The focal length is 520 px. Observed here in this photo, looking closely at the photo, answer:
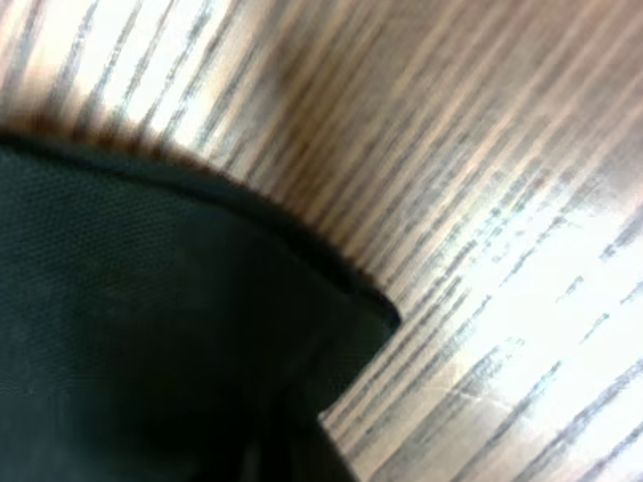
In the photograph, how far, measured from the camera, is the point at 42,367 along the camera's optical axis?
9.2 centimetres

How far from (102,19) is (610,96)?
7.7 centimetres

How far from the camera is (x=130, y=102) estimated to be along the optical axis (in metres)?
0.080

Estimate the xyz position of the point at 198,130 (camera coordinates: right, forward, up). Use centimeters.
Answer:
(-2.0, 8.2, 1.8)

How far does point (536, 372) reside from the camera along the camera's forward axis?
0.099 m

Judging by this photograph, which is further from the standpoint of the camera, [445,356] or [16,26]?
[445,356]

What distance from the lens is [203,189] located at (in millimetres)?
84

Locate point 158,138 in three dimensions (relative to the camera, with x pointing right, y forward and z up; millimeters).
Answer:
(-27, 82, 17)

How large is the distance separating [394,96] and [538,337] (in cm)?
5.1

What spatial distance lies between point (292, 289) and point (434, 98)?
0.125 feet

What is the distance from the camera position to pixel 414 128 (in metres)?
0.083

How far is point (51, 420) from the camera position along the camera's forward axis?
9.6 cm

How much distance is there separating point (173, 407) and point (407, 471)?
0.050 meters

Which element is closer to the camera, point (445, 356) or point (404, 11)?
point (404, 11)

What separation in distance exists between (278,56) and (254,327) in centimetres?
4.5

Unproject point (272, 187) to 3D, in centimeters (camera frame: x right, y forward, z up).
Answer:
(-0.8, 8.6, 0.9)

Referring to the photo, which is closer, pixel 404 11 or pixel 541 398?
pixel 404 11

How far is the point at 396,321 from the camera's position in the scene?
94 millimetres

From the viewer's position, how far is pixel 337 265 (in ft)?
0.295

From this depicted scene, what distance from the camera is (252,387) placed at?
0.093 m
